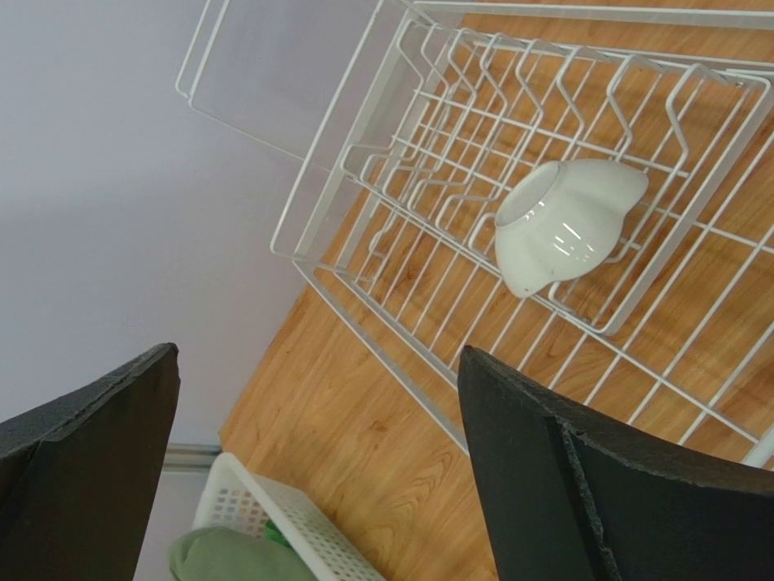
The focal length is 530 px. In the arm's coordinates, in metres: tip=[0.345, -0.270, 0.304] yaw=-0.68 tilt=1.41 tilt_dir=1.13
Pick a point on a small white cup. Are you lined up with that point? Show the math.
Small white cup: at (569, 221)
Going straight down, the gripper lands at: (723, 447)
Offset right in the picture ≈ -0.008 m
Offset up in the picture ≈ 0.115 m
Picture right, in the arm's axes = (cos(yaw), sin(yaw)) = (cos(-0.68), sin(-0.68)) = (0.778, -0.629)
Picture up, in the arm's axes = (-sin(yaw), cos(yaw)) = (0.629, 0.778)
Move = offset right * picture right + offset up * picture up = -0.008 * (0.778, -0.629) + 0.115 * (0.629, 0.778) = (0.066, 0.095) m
New position = tip + move = (0.345, -0.270) + (0.066, 0.095) = (0.411, -0.175) m
Length of the move = sqrt(0.066^2 + 0.095^2) = 0.116 m
Lined up (within 0.02 m)? 0.116 >= 0.02, so no
